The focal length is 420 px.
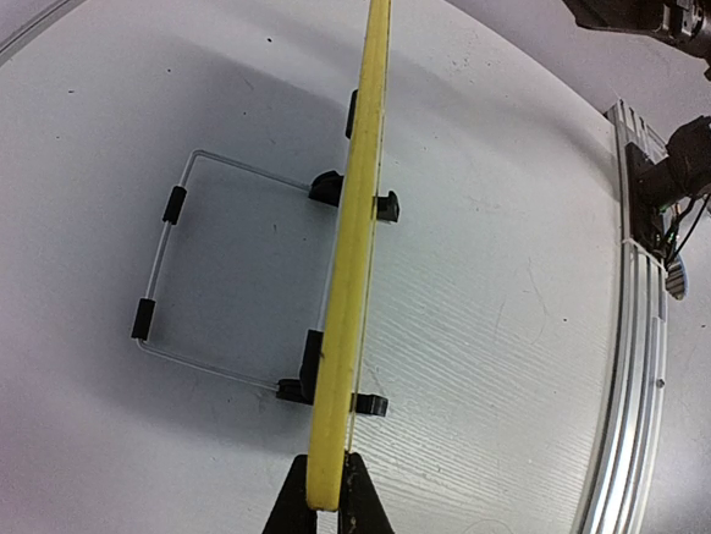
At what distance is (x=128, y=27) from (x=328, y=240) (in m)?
0.308

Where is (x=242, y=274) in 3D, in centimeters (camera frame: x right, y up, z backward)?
(-8.0, -0.5, -28.8)

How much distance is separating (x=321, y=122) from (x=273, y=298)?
0.173 metres

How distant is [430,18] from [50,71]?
479mm

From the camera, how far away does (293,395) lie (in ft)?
0.867

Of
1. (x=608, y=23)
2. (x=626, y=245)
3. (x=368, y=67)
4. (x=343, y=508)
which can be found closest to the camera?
(x=343, y=508)

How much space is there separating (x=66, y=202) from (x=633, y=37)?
0.777 metres

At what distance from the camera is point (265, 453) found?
249mm

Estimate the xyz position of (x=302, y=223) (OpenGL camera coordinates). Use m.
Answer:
(-0.041, 0.034, -0.319)

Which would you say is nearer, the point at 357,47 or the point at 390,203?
the point at 390,203

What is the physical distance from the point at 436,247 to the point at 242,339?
181 mm

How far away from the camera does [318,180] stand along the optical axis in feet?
1.052

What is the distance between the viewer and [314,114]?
0.365 metres

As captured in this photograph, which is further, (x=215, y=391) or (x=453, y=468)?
(x=453, y=468)

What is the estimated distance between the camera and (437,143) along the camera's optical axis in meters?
0.405

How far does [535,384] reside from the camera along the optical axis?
34.1 centimetres

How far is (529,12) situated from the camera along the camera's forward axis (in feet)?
1.758

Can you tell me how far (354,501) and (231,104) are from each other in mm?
345

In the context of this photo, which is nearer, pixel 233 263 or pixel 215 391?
pixel 215 391

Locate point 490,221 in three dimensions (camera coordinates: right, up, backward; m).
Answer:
(0.132, 0.043, -0.390)

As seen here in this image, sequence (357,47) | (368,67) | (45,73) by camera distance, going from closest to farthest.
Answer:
1. (368,67)
2. (45,73)
3. (357,47)

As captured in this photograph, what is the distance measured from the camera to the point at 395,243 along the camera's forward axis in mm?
342

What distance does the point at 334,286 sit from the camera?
7.2cm
